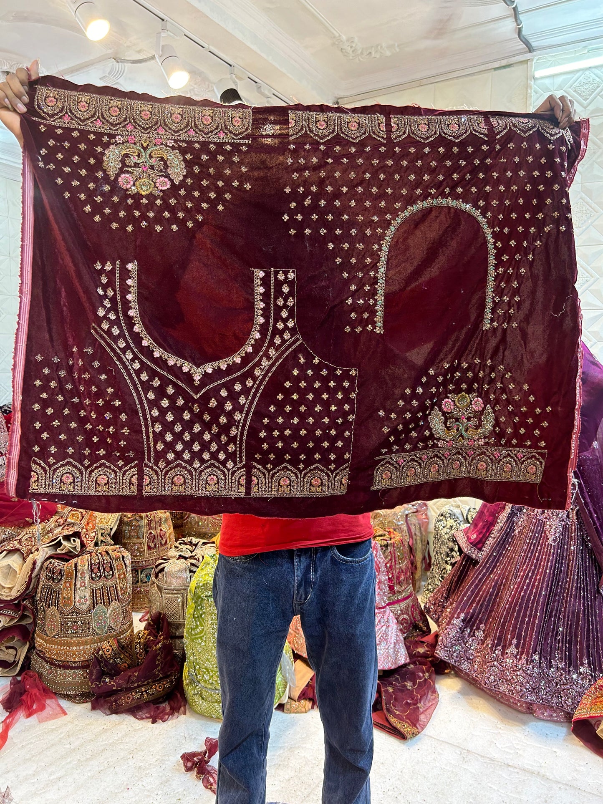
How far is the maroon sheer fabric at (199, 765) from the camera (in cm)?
183.2
